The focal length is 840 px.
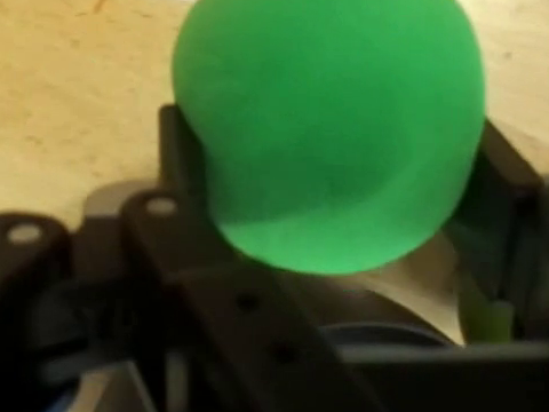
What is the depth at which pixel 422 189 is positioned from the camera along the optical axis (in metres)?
0.15

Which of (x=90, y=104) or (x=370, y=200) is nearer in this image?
(x=370, y=200)

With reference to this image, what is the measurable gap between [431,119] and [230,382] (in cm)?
7.4

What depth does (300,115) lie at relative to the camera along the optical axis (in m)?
0.14

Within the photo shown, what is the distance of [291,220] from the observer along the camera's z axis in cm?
15.0

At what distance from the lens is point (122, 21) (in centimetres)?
27.6

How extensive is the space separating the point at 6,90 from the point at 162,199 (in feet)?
0.56

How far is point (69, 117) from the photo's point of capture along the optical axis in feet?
0.93

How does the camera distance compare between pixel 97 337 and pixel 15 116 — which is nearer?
pixel 97 337

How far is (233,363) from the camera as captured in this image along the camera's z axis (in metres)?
0.09

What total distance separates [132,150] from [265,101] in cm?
16.2

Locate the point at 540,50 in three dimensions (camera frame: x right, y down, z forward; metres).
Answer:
(0.103, -0.061, 0.334)

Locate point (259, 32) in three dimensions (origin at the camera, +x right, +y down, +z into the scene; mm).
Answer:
(-3, -30, 143)

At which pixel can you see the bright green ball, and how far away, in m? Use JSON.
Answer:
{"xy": [328, 89], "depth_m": 0.141}

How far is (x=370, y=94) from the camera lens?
0.464 feet

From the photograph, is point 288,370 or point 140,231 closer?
point 288,370

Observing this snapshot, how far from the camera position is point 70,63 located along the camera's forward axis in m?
0.28
